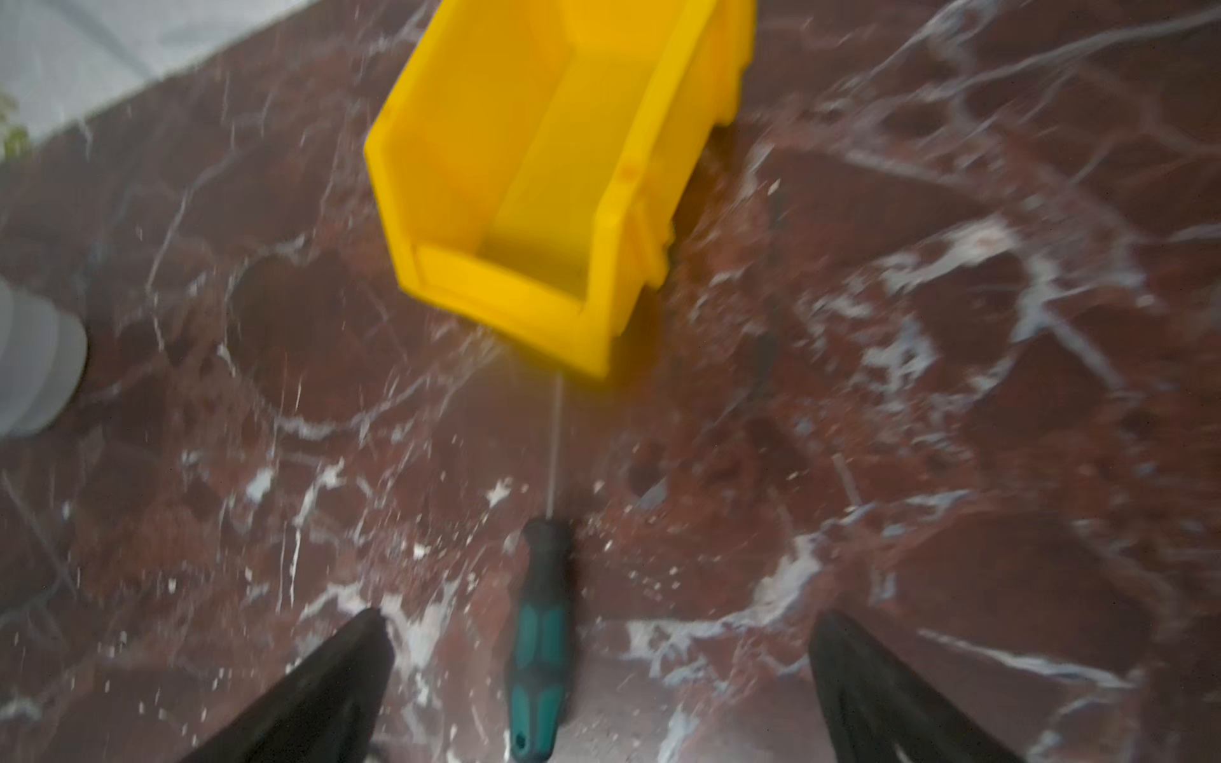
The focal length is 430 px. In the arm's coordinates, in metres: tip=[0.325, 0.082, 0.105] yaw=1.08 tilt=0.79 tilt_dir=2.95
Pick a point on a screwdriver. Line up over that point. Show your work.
Screwdriver: pixel (540, 660)
Spot straight below the gripper: (665, 573)
Gap right in the image ≈ -0.048 m
Gap up in the image ≈ -0.030 m
Image right, in the arm's axes = (cos(yaw), sin(yaw)) = (cos(1.08), sin(1.08)) = (0.471, 0.882)
Image up, in the arm's axes = (-sin(yaw), cos(yaw)) = (-0.882, 0.471)
Move = gap right × image right + gap up × image up = -0.048 × (0.471, 0.882) + (-0.030) × (-0.882, 0.471) = (0.004, -0.056) m
Target = tip + move = (0.325, 0.082) + (0.004, -0.056) = (0.329, 0.026) m
Length of the move = √(0.004² + (-0.056)²) = 0.056 m
Lined up before moving (within 0.02 m)? 0.056 ≥ 0.02, so no
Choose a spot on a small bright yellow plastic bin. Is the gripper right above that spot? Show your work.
Small bright yellow plastic bin: pixel (553, 109)
Spot straight below the gripper: (665, 573)
Gap right in the image ≈ -0.058 m
Gap up in the image ≈ 0.239 m
Image right, in the arm's axes = (cos(yaw), sin(yaw)) = (cos(1.08), sin(1.08)) = (0.471, 0.882)
Image up, in the arm's axes = (-sin(yaw), cos(yaw)) = (-0.882, 0.471)
Move = gap right × image right + gap up × image up = -0.058 × (0.471, 0.882) + 0.239 × (-0.882, 0.471) = (-0.238, 0.061) m
Target = tip + move = (0.325, 0.082) + (-0.238, 0.061) = (0.087, 0.143) m
Length of the move = √((-0.238)² + 0.061²) = 0.246 m
Lined up (within 0.02 m)? 0.246 ≥ 0.02, so no
